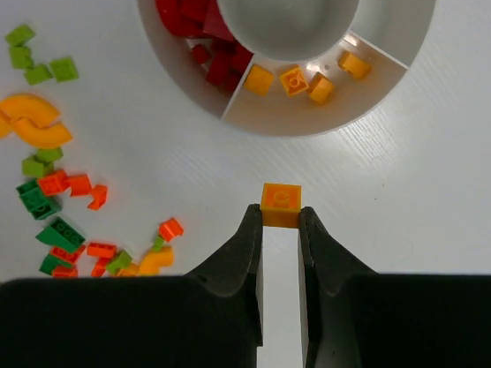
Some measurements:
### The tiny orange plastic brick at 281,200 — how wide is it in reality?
Close to 16 millimetres.

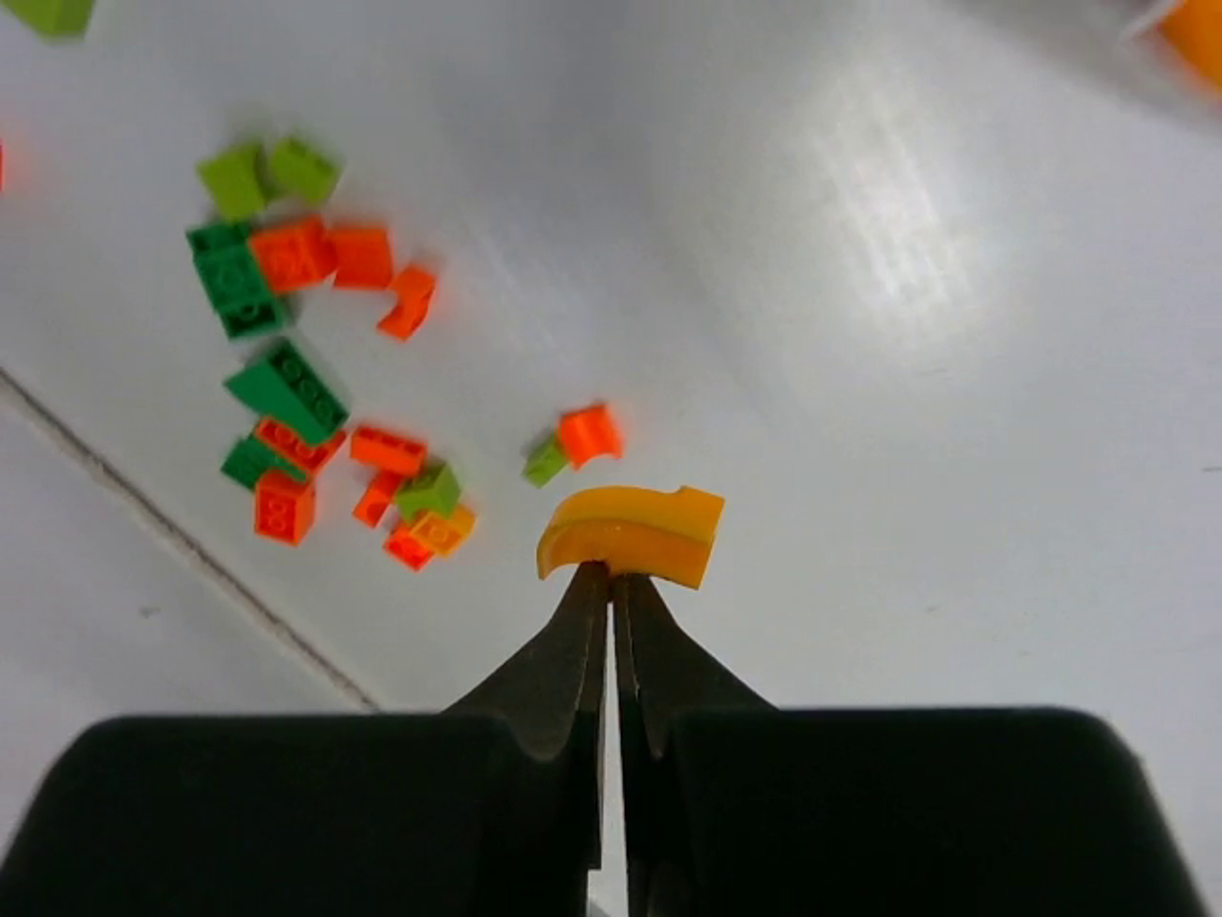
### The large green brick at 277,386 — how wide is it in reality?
Close to 19 millimetres.

